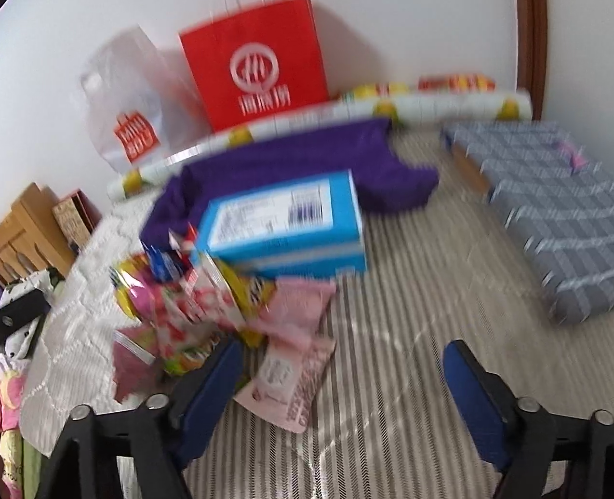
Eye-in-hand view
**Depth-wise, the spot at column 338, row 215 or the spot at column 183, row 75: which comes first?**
Closer: the spot at column 338, row 215

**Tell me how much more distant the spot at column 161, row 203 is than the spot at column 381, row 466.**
About 0.250 m.

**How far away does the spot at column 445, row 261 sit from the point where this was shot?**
The camera is 0.252 m from the spot at column 445, row 261.

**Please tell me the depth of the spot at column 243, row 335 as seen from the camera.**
Looks like 0.223 m.

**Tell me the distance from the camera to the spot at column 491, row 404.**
Looks like 0.062 m.

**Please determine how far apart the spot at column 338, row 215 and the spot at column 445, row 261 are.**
Estimated: 0.108 m.

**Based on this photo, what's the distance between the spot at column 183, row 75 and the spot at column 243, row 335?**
It comes to 0.559 m.

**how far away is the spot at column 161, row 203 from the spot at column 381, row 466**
Best guess: 0.416 m.

